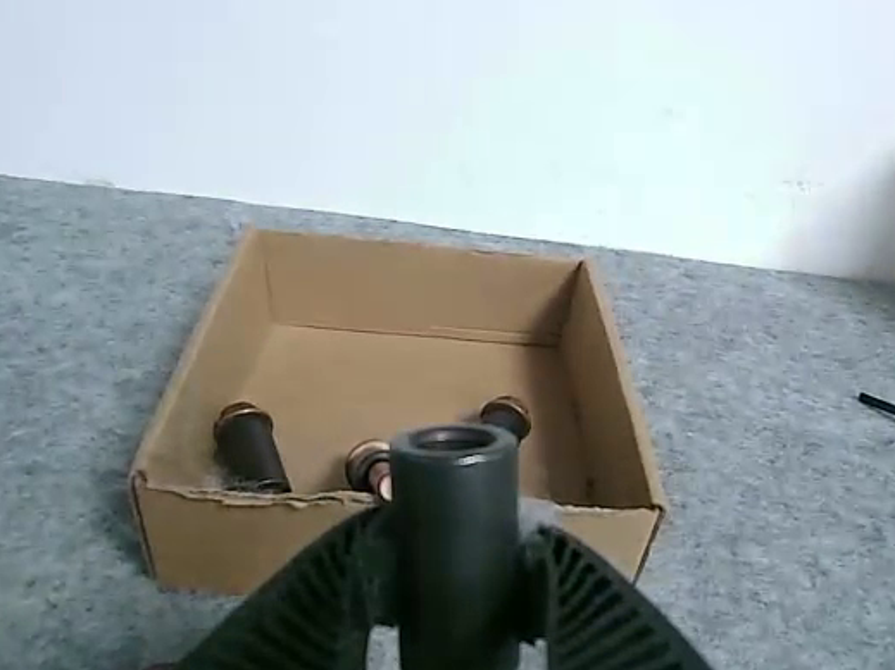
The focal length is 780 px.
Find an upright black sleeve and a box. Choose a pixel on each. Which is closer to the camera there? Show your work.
Upright black sleeve: at (450, 483), depth ≈ 11.4 cm
Box: at (221, 536), depth ≈ 23.4 cm
Depths: 11.4 < 23.4
Closer to the camera: upright black sleeve
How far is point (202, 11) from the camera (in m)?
0.413
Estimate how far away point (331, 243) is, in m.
0.345
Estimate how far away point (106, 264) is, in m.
0.385
